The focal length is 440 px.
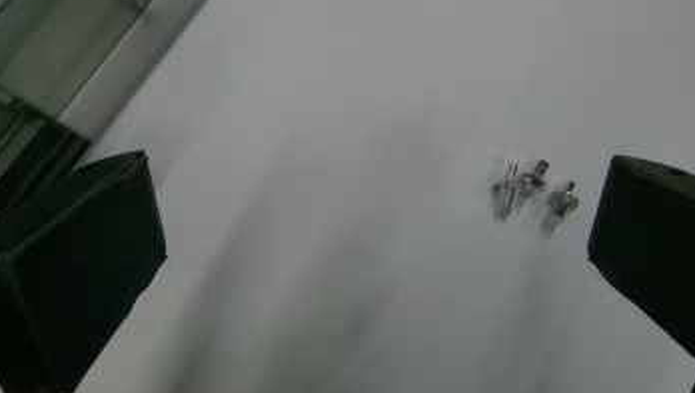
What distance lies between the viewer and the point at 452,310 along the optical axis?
0.454 feet

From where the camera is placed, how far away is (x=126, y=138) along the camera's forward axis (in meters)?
0.14

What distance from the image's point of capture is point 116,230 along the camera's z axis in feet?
0.24

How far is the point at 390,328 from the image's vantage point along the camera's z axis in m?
0.14

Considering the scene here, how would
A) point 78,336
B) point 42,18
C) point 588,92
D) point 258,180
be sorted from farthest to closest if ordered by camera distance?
point 588,92 > point 258,180 > point 42,18 > point 78,336

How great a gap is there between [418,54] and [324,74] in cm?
3.5

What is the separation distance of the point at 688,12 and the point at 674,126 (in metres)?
0.05

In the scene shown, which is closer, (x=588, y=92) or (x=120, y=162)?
(x=120, y=162)

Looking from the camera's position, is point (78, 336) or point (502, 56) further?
point (502, 56)

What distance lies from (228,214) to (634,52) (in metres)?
0.16

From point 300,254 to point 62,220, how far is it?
0.08m

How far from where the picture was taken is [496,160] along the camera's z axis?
150mm

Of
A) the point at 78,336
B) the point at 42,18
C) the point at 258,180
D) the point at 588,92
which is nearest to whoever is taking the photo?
the point at 78,336

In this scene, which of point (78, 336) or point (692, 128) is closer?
point (78, 336)

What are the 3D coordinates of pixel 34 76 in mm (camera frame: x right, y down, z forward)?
(-82, -31, 115)

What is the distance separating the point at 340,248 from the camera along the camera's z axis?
0.453 ft

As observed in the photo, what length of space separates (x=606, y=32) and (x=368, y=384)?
0.514ft

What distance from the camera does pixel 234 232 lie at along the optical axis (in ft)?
0.44

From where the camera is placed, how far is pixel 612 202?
8.4 centimetres

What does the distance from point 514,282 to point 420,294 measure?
0.03 metres

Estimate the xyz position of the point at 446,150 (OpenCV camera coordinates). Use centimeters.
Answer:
(3.4, -1.6, 14.9)

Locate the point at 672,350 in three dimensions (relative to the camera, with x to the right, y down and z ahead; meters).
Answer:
(0.111, 0.053, 0.145)

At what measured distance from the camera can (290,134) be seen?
0.14m
